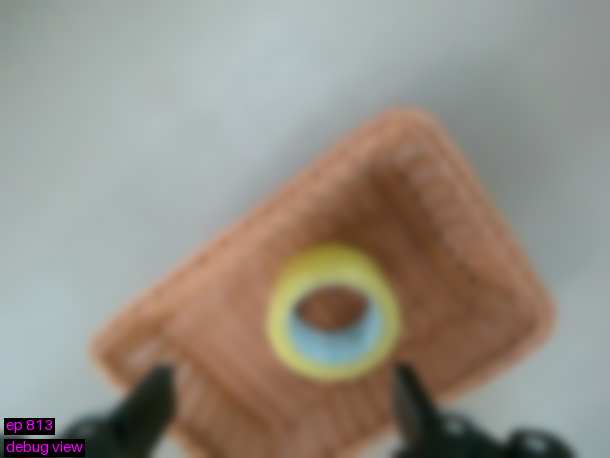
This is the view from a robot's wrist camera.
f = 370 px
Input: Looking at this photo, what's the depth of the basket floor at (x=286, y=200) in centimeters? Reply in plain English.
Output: Maybe 27.6 cm.
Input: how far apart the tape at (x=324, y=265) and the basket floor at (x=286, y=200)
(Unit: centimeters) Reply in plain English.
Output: Around 6.2 cm.
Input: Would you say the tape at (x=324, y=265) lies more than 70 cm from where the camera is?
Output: No
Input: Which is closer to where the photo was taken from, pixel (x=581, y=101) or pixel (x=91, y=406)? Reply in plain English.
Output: Pixel (x=581, y=101) is nearer the lens.
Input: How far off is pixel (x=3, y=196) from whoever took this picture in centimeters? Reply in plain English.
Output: The depth is 33.1 cm.
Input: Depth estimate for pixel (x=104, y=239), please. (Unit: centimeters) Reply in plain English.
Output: The camera is 34.4 cm from pixel (x=104, y=239).
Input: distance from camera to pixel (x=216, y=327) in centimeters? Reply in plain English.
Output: About 36.5 cm from the camera.
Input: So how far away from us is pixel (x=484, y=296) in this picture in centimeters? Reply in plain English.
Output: Roughly 35.3 cm.
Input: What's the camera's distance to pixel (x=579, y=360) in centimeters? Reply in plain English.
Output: Maybe 38.9 cm.
